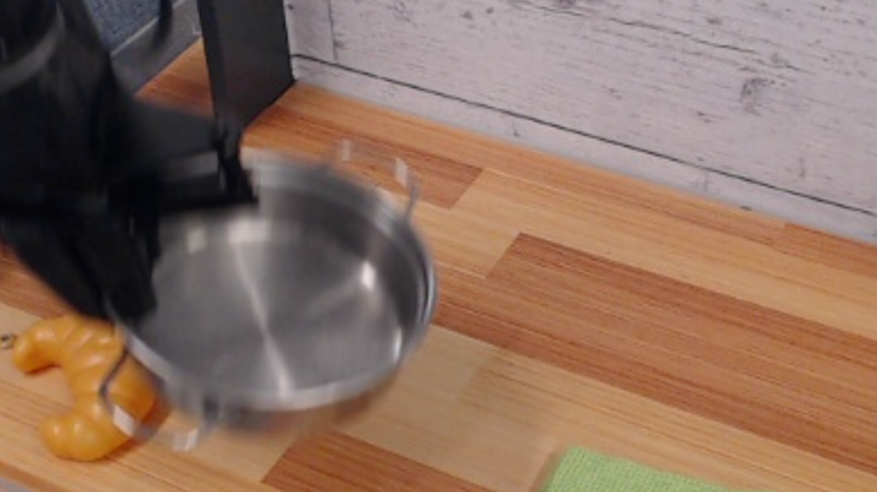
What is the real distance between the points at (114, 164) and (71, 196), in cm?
2.7
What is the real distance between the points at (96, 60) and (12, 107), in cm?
4.2
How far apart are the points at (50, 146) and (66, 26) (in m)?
0.031
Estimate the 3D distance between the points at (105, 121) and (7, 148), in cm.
3.0
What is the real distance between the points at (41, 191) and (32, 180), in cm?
0.4
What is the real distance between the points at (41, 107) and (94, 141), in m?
0.026
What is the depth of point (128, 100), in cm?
37.4
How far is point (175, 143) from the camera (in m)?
0.364
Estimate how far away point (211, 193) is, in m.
0.381
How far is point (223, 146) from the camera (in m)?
0.364
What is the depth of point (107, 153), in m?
0.365
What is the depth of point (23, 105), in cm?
33.8
